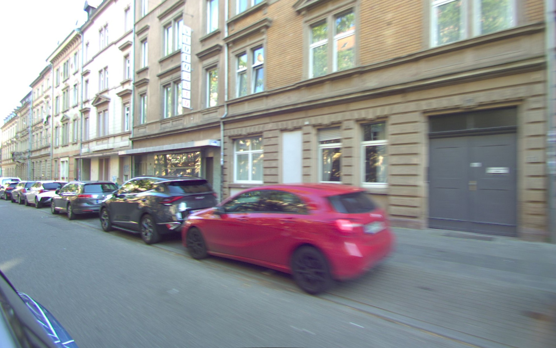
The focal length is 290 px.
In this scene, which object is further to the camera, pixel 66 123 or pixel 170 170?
pixel 66 123

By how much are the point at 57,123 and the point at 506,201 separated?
132 ft

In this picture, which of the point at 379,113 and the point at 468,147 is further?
the point at 379,113

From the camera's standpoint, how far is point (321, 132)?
10301 millimetres

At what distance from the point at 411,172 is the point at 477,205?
1701mm

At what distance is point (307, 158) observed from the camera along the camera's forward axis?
1028 cm

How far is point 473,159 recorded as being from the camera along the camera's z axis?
736 cm

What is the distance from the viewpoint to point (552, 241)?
20.0 ft

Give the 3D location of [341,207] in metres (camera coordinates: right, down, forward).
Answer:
(0.89, 0.44, 3.80)

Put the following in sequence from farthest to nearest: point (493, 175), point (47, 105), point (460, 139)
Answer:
point (47, 105) > point (460, 139) > point (493, 175)

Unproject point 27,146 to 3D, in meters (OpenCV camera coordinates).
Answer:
(-36.93, -3.88, 43.35)

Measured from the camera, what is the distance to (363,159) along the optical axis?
30.6 feet

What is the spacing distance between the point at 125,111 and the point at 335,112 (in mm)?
17646

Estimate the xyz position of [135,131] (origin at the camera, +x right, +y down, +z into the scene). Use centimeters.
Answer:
(-942, -274, 1968)

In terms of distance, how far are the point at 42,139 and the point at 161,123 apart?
106ft

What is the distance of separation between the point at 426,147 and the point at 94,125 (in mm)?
25919

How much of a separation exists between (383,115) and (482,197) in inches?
129

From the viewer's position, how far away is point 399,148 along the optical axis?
8.23 m

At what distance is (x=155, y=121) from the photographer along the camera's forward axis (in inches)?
701

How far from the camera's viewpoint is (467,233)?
7186 mm

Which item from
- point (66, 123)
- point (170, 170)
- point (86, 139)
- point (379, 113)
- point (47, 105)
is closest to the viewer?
point (379, 113)

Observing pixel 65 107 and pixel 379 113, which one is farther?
pixel 65 107

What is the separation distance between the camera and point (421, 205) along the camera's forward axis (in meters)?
7.88
